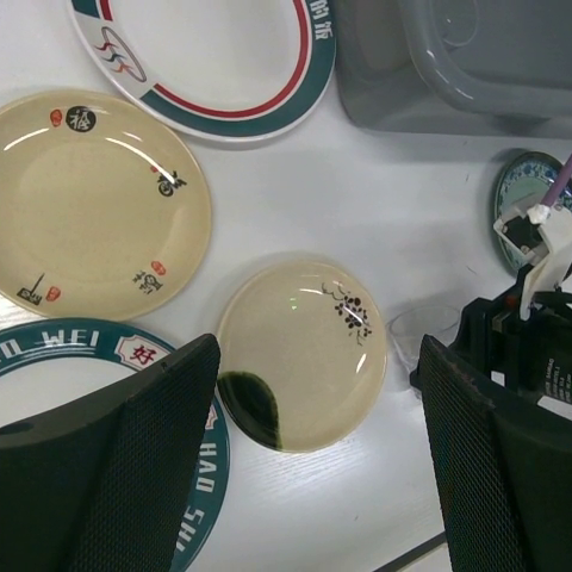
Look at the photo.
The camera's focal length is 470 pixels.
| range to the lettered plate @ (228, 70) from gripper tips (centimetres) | 29.1 |
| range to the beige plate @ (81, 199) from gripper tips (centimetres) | 23.9 |
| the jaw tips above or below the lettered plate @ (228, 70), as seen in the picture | below |
